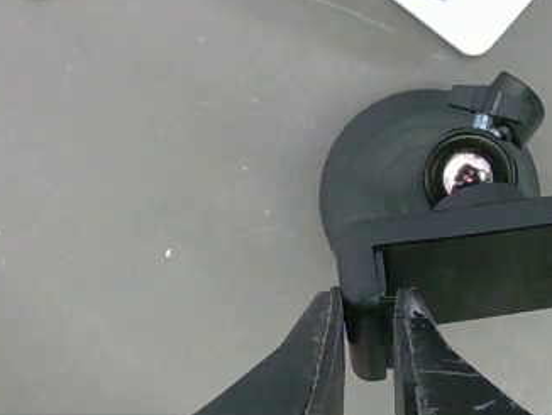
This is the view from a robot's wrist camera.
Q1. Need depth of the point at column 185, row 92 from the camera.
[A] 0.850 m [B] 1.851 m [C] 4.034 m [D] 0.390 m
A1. [D] 0.390 m

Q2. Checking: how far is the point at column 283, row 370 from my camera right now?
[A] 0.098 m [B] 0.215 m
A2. [A] 0.098 m

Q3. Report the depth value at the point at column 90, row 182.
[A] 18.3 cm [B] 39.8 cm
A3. [B] 39.8 cm

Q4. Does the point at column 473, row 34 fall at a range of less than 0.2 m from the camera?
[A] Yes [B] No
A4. [B] No

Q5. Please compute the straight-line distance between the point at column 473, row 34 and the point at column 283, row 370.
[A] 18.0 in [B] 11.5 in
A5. [B] 11.5 in

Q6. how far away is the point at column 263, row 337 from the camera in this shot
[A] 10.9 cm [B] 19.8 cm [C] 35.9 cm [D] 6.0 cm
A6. [C] 35.9 cm

